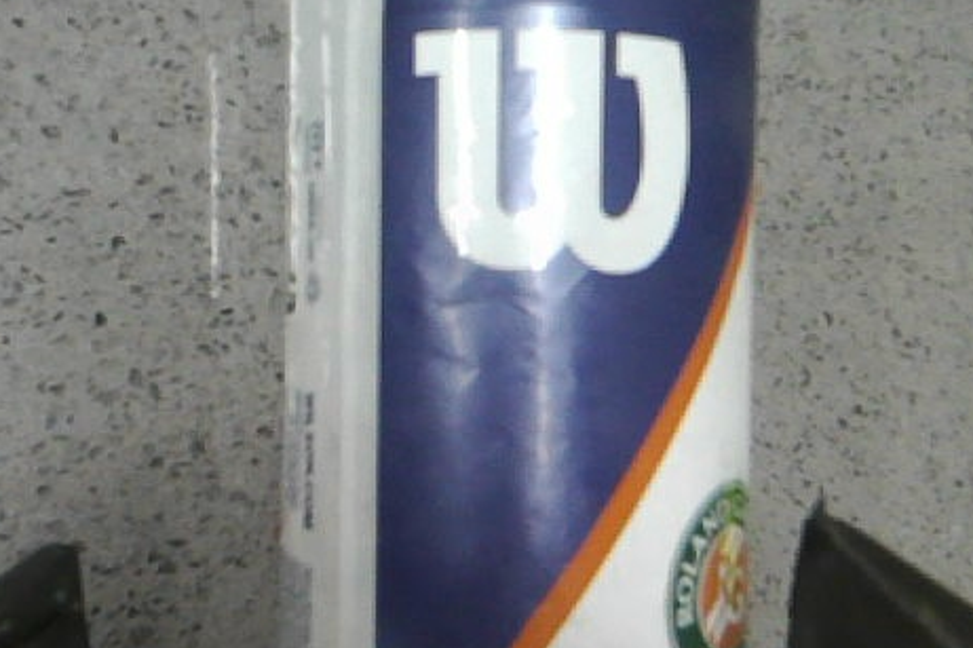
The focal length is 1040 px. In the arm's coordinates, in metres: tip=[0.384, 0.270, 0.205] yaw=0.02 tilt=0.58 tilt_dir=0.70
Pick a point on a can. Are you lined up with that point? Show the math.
Can: at (524, 41)
Spot straight below the gripper: (385, 576)
Error right in the picture: about 0.014 m
Error up in the picture: about 0.066 m
Picture right, in the arm's axes = (cos(yaw), sin(yaw)) = (cos(0.02), sin(0.02)) = (1.000, 0.020)
Picture up, in the arm's axes = (-sin(yaw), cos(yaw)) = (-0.020, 1.000)
Move = error right * picture right + error up * picture up = 0.014 * (1.000, 0.020) + 0.066 * (-0.020, 1.000) = (0.013, 0.066) m
Target = tip + move = (0.384, 0.270) + (0.013, 0.066) = (0.397, 0.336) m
Length of the move = sqrt(0.013^2 + 0.066^2) = 0.067 m
Lined up (within 0.02 m)? 0.067 >= 0.02, so no
